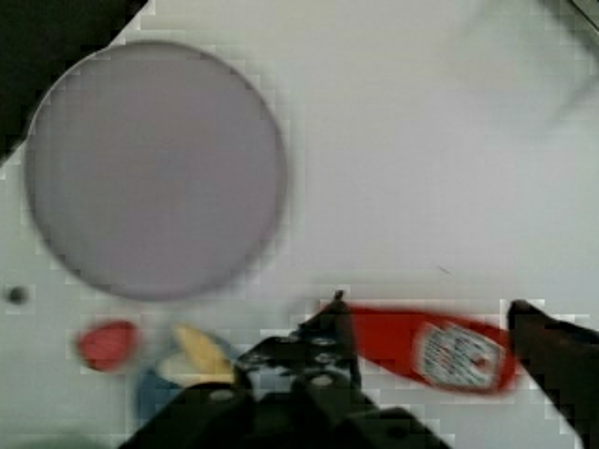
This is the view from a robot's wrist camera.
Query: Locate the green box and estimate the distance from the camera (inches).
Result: no green box visible
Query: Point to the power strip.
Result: not in frame
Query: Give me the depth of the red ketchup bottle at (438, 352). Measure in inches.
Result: 17.3 inches
